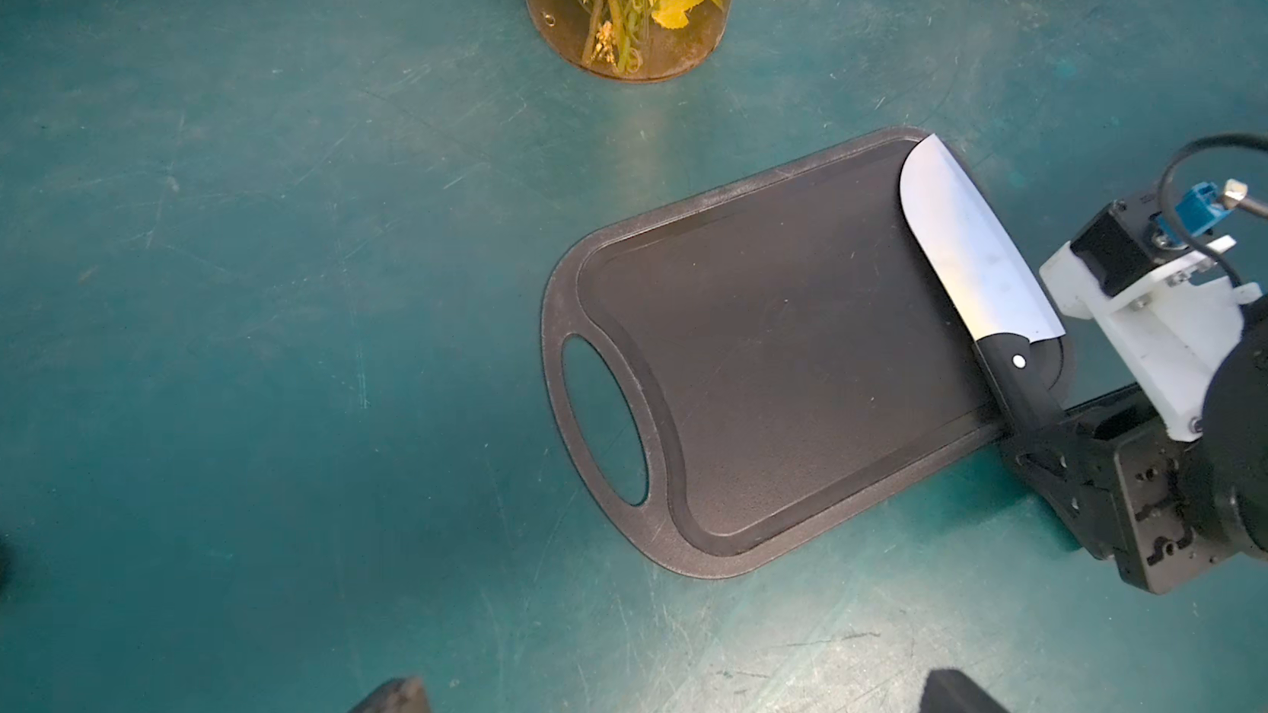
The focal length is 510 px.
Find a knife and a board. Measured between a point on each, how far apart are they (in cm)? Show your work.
Knife: at (976, 253), depth ≈ 32.1 cm
Board: at (786, 340), depth ≈ 30.2 cm
Difference across the image ≈ 13.5 cm
Depth difference = 32.1 - 30.2 = 1.9 cm
Total distance = √(difference across the image² + depth difference²) = √(13.5² + 1.9²) = 13.6 cm
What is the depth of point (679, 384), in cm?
28.9
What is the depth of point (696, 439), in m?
0.282
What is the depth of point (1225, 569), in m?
0.296
